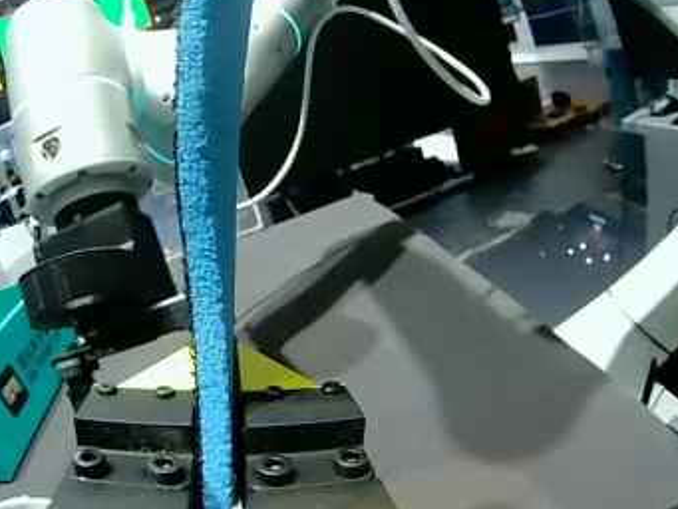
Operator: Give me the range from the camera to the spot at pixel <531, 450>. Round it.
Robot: About 29 centimetres.
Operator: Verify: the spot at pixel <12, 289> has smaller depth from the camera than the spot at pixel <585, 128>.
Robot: Yes.
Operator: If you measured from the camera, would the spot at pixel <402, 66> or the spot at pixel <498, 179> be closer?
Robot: The spot at pixel <402, 66>.
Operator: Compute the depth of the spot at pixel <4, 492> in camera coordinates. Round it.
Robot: About 32 centimetres.
